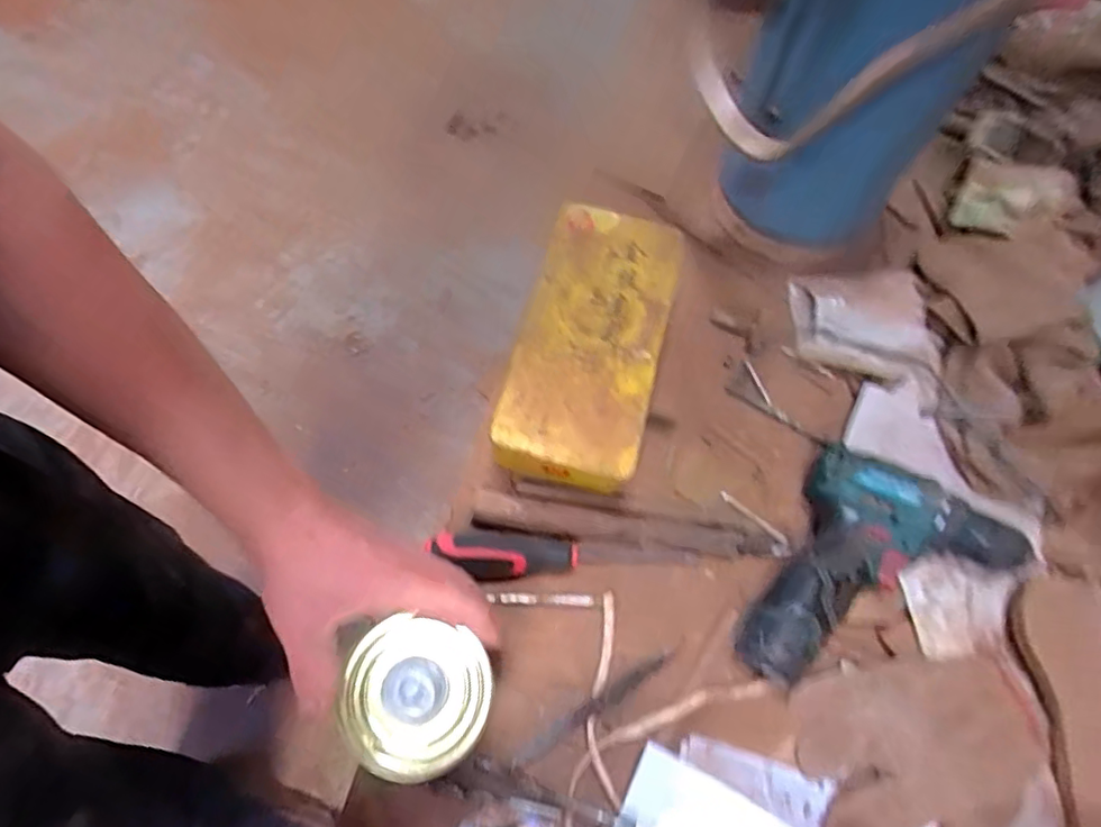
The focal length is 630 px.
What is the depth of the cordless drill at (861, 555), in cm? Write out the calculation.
Opposite edges: (885, 460), (783, 686)
Physical size ~ 18.1 cm
Size in the image = sqrt((885 - 783)**2 + (686 - 460)**2) = 248 px
Depth = focal length * physical size / size in the image = 630 * 18.1 / 248 = 46.0 cm
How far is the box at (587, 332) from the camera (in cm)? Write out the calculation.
Opposite edges: (615, 211), (556, 481)
Physical size ~ 23.3 cm
Size in the image = sqrt((615 - 556)**2 + (481 - 211)**2) = 276 px
Depth = focal length * physical size / size in the image = 630 * 23.3 / 276 = 53.2 cm
